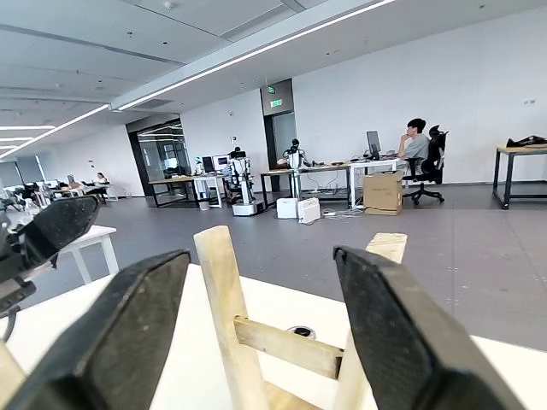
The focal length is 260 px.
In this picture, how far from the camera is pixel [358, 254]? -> 84 millimeters
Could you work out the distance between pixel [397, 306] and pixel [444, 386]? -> 17 millimeters
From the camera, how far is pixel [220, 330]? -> 191 millimeters
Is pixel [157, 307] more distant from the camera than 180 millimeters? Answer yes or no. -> no
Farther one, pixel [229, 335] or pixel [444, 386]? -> pixel [229, 335]
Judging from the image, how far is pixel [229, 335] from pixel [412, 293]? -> 157 millimeters
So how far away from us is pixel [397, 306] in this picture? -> 60 millimeters
